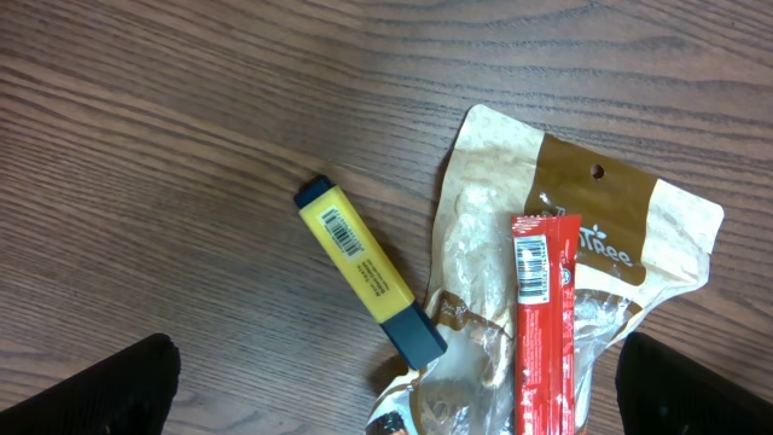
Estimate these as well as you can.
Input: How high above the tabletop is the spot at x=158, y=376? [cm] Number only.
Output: 14.0
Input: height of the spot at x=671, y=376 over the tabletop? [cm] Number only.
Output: 15.1
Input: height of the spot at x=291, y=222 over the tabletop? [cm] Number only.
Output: 0.0
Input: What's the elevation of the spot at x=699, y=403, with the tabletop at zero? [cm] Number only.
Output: 15.7
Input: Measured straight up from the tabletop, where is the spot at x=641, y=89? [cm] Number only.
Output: 0.0
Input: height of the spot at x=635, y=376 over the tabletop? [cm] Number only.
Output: 14.0
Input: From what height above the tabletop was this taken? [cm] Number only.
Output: 21.7
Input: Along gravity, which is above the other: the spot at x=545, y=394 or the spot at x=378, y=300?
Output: spot at x=545, y=394
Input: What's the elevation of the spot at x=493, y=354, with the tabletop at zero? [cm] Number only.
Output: 3.3
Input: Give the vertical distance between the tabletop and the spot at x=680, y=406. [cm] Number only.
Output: 15.4
